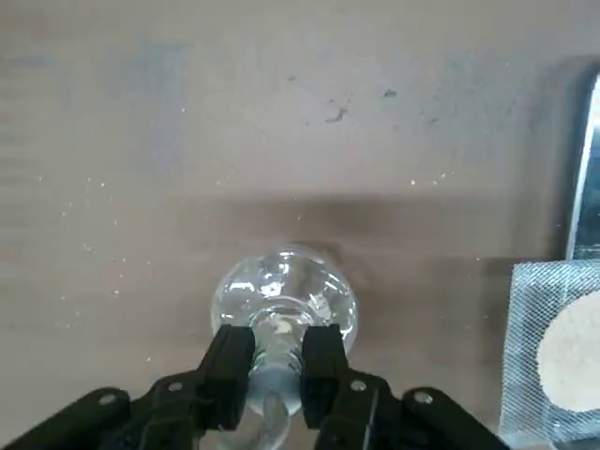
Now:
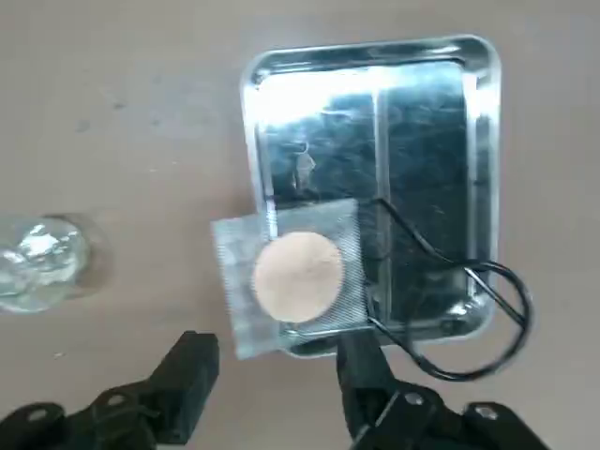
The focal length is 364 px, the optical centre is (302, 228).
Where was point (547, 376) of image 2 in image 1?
out of view
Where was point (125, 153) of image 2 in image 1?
[387, 157]
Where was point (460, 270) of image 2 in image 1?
out of view
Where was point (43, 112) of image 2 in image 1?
[297, 93]
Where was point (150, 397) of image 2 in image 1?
on the gripper
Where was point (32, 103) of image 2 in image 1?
[285, 81]
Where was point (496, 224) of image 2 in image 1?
out of view
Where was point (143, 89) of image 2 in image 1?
[431, 77]
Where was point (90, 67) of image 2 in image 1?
[370, 41]
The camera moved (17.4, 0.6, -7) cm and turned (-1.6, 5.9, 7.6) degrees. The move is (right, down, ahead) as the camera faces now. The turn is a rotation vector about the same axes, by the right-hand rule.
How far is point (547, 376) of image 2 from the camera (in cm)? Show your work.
In image 1: out of view, so can't triangulate
Depth by eye ≈ 38.1 cm
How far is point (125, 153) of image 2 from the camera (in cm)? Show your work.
In image 1: (387, 157)
Lens distortion: small
Corrected for the turn = (387, 157) rotated by (1.6, -5.9, -7.6) degrees = (338, 140)
Shift in x = 338 - 125 = 213 px
Pixels from centre = 338 - 302 = 36 px
Depth = (focal length · move right - pixels from centre · move ahead) / shift = (364 · 17.4 - 36 · (-7)) / 213 = (6333.6 - (-252)) / 213 = 6585.6 / 213 = 30.9 cm
